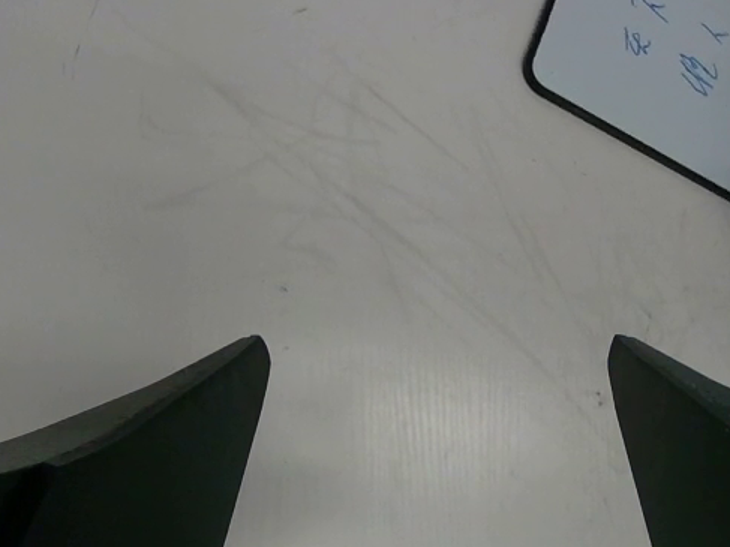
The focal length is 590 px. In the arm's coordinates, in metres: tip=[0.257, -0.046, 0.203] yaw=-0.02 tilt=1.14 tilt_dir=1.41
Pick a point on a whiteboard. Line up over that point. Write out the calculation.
Whiteboard: at (660, 47)
Spot straight below the gripper: (339, 390)
Offset right in the picture ~ 0.240 m
Offset up in the picture ~ 0.269 m
Picture right, in the arm's axes = (cos(yaw), sin(yaw)) = (cos(-0.02), sin(-0.02)) = (1.000, -0.020)
Picture up, in the arm's axes = (-sin(yaw), cos(yaw)) = (0.020, 1.000)
Move = offset right * picture right + offset up * picture up = 0.240 * (1.000, -0.020) + 0.269 * (0.020, 1.000) = (0.245, 0.264) m
New position = tip + move = (0.257, -0.046) + (0.245, 0.264) = (0.502, 0.218) m
Length of the move = sqrt(0.245**2 + 0.264**2) = 0.360 m
Lined up to begin with (within 0.02 m)? 0.360 >= 0.02, so no
